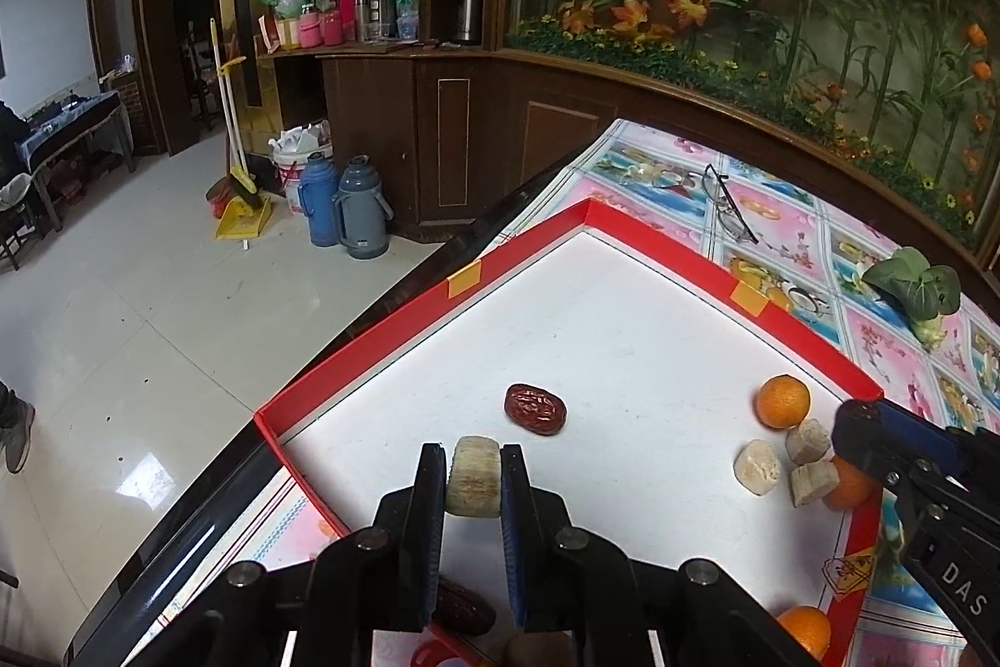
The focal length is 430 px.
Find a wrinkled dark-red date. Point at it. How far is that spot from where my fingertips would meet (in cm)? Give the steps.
Where the fingertips would meet: at (470, 457), depth ≈ 13.1 cm
Wrinkled dark-red date: at (531, 407), depth ≈ 17.3 cm
Ahead = object depth - fingertip depth = 17.3 - 13.1 = 4.2 cm
Right of the fingertips ≈ 2.5 cm
Down from the fingertips ≈ -1.0 cm
Distance = sqrt(ahead^2 + right^2 + down^2) = sqrt(4.2^2 + 2.5^2 + (-1.0)^2) = 5.0 cm
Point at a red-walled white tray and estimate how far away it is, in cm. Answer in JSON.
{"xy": [593, 307], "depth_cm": 24.1}
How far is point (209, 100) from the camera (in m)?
2.679
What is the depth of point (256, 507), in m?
0.151
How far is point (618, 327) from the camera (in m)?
0.230
